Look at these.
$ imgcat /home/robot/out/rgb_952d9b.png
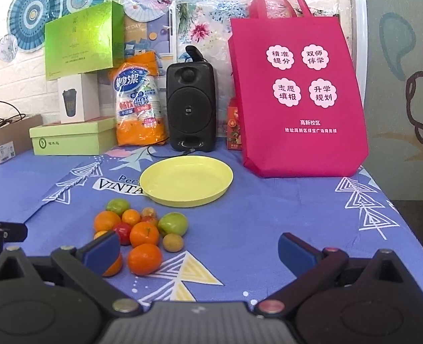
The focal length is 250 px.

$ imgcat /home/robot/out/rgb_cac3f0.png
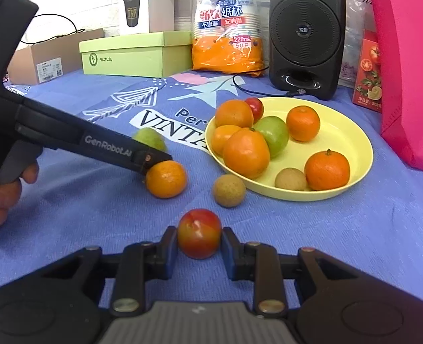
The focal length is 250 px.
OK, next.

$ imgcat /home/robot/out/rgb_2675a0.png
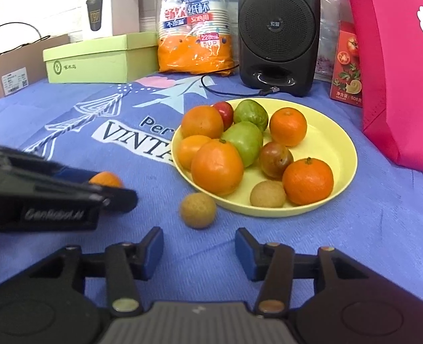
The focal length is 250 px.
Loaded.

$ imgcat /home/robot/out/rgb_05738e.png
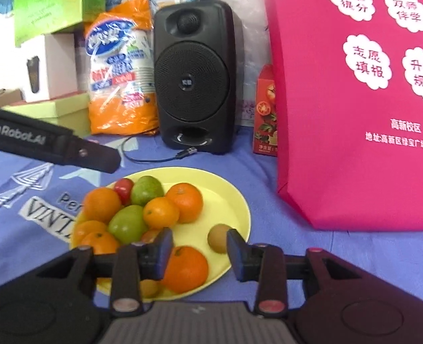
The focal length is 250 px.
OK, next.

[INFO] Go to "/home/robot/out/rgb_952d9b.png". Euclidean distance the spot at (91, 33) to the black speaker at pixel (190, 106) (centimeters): 37.9
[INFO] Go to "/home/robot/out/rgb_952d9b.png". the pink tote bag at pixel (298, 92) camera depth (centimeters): 52.9
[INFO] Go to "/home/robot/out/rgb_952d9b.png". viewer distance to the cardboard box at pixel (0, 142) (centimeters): 59.2
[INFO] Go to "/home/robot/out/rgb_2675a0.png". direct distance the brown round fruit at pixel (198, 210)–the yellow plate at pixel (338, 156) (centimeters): 16.1
